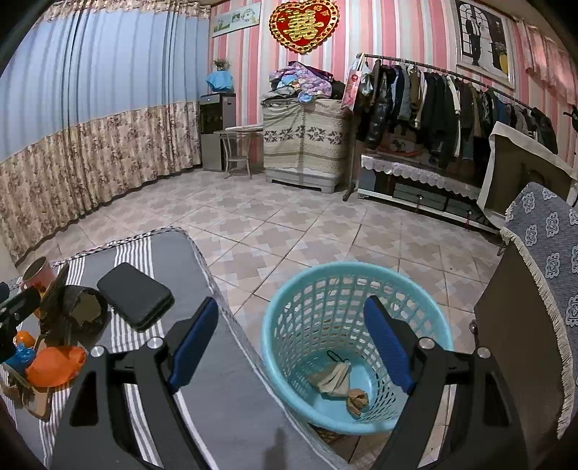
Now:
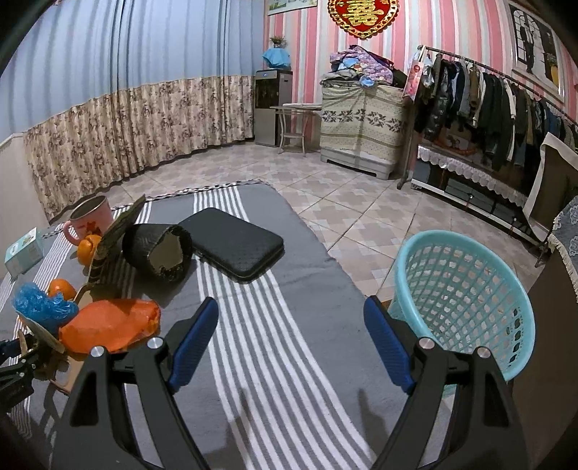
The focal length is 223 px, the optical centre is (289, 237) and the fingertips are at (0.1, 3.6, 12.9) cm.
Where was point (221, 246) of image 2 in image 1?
[126, 300]
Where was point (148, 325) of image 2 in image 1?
[77, 367]
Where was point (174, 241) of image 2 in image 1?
[91, 299]
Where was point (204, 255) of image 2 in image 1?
[115, 308]
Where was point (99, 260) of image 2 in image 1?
[42, 319]
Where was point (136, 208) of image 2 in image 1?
[64, 272]
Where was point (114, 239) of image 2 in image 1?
[49, 303]
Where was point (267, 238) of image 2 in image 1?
[159, 292]
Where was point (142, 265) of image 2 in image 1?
[72, 320]
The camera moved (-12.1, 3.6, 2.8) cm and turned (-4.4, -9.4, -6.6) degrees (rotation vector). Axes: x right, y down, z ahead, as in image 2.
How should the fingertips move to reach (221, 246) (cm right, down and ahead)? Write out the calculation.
In image 1: (126, 300)
Lens distortion: too large to triangulate
Estimated depth ≈ 26.8 cm
Right of the camera ≈ -8.5 cm
Down from the camera ≈ 1.1 cm
From the fingertips = (right, down, depth) - fingertips = (-8.5, 1.1, 26.8) - (0.1, 3.6, 12.9) = (-8.6, -2.5, 13.9) cm
Would the fingertips close on that exact spot? no
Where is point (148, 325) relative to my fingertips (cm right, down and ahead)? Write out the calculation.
In image 1: (77, 367)
Lens distortion: too large to triangulate
Estimated depth ≈ 17.3 cm
Right of the camera ≈ -13.8 cm
Down from the camera ≈ 8.6 cm
From the fingertips = (right, down, depth) - fingertips = (-13.8, 8.6, 17.3) - (0.1, 3.6, 12.9) = (-13.9, 5.0, 4.4) cm
Would the fingertips close on that exact spot? no
